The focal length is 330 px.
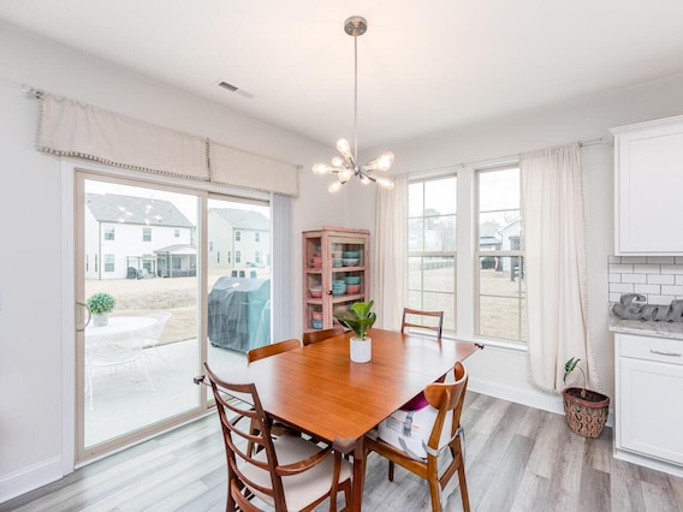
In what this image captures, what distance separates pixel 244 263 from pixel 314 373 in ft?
5.97

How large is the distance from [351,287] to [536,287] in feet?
6.43

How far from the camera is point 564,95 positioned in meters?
2.87

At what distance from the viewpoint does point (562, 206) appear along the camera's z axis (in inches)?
118

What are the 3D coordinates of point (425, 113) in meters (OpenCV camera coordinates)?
(0.83, -1.41, 3.28)

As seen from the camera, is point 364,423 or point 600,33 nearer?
point 364,423

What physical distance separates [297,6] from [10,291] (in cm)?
241

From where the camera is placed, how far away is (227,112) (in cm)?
313

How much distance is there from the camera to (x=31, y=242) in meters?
2.11

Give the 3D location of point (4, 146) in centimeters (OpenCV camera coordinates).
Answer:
(-203, -66, 202)

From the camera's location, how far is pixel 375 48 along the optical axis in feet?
7.38

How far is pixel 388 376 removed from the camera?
1818mm

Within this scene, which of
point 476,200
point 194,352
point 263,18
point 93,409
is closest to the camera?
point 263,18

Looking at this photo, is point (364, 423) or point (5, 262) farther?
point (5, 262)

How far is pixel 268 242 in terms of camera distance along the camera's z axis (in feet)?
12.0

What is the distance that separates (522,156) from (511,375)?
7.18ft

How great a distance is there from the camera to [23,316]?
2.08 m

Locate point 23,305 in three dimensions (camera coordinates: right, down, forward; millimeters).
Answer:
(-1977, 311, 2084)

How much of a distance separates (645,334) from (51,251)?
4002 millimetres

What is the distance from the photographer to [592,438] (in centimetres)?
261

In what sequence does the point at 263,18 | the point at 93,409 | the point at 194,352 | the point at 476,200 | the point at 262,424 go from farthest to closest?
the point at 476,200 → the point at 194,352 → the point at 93,409 → the point at 263,18 → the point at 262,424

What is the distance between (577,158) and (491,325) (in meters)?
1.81
